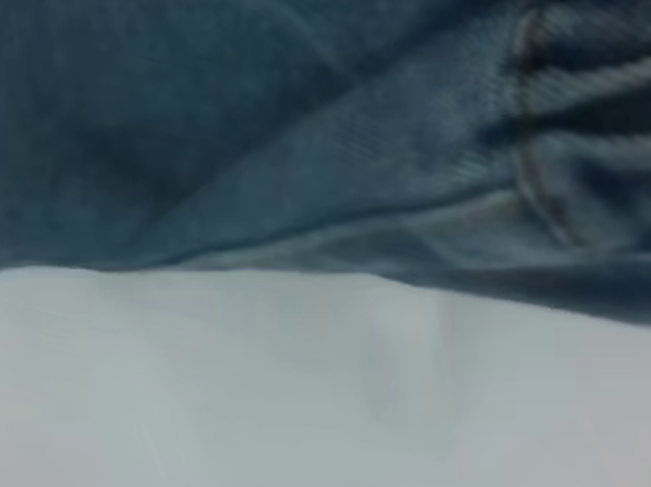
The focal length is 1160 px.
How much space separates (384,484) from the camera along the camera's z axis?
0.267 meters

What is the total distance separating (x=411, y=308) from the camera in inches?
9.75

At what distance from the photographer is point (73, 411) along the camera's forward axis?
34.1 cm

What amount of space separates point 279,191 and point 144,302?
0.296 feet

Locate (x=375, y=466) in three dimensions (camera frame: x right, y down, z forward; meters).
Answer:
(0.011, 0.051, 0.267)

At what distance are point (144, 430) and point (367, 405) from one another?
0.277ft

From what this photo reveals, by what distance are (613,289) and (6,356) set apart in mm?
220

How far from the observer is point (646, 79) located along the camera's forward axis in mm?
176

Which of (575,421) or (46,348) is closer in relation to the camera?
(575,421)

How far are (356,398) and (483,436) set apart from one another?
32mm

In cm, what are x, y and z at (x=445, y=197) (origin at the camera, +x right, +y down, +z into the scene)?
(2.1, -0.8, 20.3)

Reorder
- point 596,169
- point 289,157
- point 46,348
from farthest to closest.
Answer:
point 46,348, point 289,157, point 596,169

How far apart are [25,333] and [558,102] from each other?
0.211 m

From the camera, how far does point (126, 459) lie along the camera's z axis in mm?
330

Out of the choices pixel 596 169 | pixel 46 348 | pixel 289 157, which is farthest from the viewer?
pixel 46 348

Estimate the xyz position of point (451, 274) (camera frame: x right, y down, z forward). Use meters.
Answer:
(0.023, 0.006, 0.216)

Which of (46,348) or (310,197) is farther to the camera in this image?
(46,348)

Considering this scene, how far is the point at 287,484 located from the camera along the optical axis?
0.287 meters

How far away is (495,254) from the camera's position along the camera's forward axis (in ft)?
0.667

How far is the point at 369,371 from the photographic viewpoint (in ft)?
0.854

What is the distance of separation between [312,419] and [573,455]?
6.5 centimetres

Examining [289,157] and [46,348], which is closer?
[289,157]

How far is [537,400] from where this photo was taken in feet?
0.778
